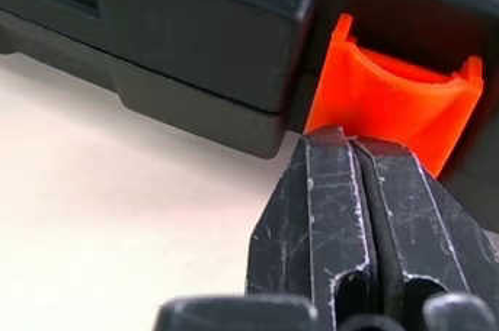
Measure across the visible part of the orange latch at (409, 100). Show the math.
Real size ≈ 2.8 cm
Edge pixels: (320, 72), (468, 120)
Size in pixels = sqrt((468 - 320)^2 + (120 - 72)^2) = 156 px
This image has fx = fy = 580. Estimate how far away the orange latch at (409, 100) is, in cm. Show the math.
Distance = focal length * real size / size in pixels = 580 * 2.8 / 156 = 10.4 cm
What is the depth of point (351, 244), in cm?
6.5
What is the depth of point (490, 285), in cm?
6.2
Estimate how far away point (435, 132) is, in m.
0.106
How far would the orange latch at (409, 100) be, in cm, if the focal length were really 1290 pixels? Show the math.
Distance = focal length * real size / size in pixels = 1290 * 2.8 / 156 = 23.2 cm
